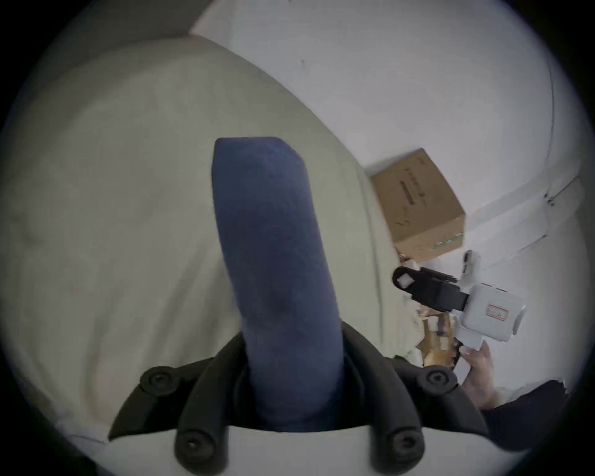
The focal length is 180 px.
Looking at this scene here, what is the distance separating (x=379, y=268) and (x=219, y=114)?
0.662m

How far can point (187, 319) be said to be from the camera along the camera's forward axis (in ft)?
0.463

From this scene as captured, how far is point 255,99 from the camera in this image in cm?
40.9

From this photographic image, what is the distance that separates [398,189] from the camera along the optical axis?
1.065 meters

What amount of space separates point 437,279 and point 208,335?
30.4cm

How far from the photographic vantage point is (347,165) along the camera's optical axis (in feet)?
2.706

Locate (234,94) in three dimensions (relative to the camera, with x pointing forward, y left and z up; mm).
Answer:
(344, 167, 383)

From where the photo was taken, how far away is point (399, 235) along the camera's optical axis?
0.963m

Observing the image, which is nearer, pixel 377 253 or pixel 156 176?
pixel 156 176

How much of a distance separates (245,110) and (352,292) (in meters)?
0.517

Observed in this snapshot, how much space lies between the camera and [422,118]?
2.488 ft

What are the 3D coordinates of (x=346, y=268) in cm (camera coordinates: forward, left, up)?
(41.1, -11.8, -7.1)

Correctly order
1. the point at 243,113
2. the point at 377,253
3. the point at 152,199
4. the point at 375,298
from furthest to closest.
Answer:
1. the point at 377,253
2. the point at 375,298
3. the point at 243,113
4. the point at 152,199

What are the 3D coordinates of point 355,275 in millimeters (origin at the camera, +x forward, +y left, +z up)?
(431, -147, -95)

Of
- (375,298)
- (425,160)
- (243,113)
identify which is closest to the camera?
(243,113)

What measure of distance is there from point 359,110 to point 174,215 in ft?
3.522

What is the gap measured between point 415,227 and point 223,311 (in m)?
1.077

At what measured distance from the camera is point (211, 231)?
0.198 m

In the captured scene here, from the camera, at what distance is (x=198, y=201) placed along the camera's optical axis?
19.8 cm

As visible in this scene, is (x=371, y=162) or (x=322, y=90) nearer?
(x=322, y=90)

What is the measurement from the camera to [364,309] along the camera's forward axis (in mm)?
407

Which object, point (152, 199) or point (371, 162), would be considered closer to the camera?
point (152, 199)

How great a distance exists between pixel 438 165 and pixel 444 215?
61.1 cm
